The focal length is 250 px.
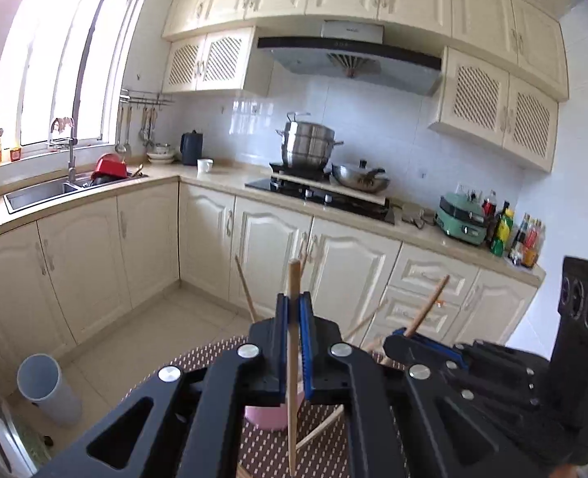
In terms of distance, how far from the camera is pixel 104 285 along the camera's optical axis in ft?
3.210

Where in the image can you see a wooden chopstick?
(291, 406)

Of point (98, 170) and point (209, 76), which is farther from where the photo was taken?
point (209, 76)

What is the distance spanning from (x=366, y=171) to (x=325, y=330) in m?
1.150

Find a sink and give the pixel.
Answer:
[42,192]

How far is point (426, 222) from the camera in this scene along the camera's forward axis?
1236 mm

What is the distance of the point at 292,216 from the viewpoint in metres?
1.147

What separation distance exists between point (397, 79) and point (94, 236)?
169.7 centimetres

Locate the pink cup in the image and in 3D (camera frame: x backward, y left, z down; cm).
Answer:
(266, 416), at (-27.2, 3.6, 23.3)

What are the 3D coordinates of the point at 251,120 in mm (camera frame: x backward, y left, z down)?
(-1677, 305, -856)

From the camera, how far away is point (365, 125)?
1.414 meters

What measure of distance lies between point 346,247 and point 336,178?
37.6 centimetres

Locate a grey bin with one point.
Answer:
(48, 388)

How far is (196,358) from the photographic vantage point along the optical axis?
381 mm

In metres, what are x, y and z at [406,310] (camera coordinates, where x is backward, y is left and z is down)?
(-1.092, -0.533, 0.341)

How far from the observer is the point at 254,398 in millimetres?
66

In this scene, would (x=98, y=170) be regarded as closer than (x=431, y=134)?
Yes

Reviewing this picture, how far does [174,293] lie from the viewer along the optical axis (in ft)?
4.960

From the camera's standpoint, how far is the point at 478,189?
1.273 meters

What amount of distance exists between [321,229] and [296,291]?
100.4cm

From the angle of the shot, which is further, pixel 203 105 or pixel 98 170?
pixel 203 105
